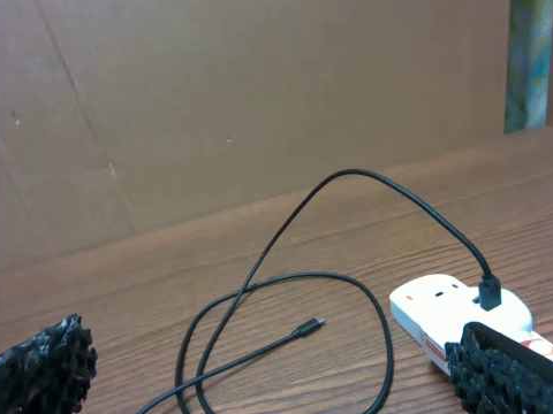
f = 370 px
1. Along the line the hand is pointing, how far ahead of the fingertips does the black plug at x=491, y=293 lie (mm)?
approx. 136 millimeters
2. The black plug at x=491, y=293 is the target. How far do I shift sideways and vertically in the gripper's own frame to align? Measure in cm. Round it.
right: 15 centimeters; down: 9 centimeters
